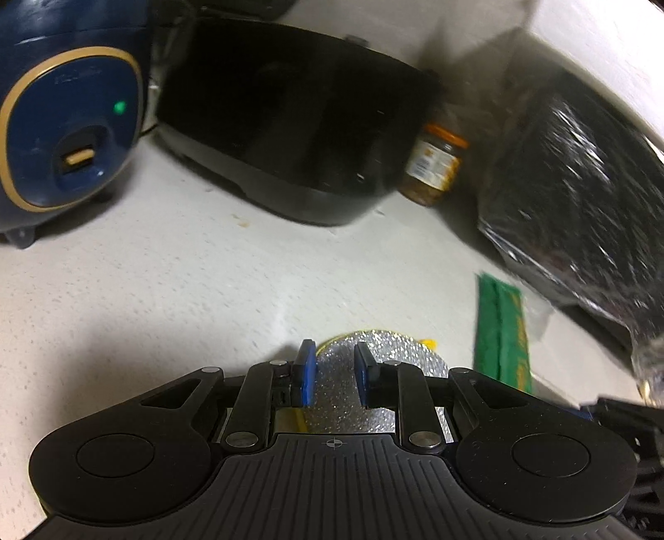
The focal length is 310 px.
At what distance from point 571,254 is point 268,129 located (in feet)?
1.224

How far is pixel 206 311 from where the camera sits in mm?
182

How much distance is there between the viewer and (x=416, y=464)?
0.052 m

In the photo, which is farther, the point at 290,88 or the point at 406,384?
the point at 290,88

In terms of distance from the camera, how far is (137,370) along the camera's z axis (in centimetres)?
13.5

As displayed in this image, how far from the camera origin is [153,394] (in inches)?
2.86

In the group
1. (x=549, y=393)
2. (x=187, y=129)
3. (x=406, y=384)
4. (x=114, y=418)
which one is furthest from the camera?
(x=187, y=129)

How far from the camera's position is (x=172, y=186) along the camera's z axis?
0.903 feet

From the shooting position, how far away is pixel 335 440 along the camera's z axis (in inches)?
2.42

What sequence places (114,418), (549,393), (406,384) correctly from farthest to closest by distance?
(549,393) > (406,384) > (114,418)

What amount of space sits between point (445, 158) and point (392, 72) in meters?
0.222

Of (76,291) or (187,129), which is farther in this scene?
(187,129)

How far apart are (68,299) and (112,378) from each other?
0.221ft

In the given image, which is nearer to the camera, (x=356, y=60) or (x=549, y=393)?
(x=356, y=60)

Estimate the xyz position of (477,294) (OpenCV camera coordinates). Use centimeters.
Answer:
(15.3, 2.4, 30.4)

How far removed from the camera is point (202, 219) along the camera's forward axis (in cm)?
25.1

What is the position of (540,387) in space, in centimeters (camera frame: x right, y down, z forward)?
(19.5, 10.8, 23.0)

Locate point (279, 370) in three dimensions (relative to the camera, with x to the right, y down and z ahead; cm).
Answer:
(-1.7, 3.3, 10.0)

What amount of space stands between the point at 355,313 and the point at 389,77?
0.184 metres

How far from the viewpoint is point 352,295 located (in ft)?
0.786

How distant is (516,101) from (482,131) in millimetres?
127

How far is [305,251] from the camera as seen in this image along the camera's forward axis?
0.861ft

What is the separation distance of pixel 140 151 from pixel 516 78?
513mm
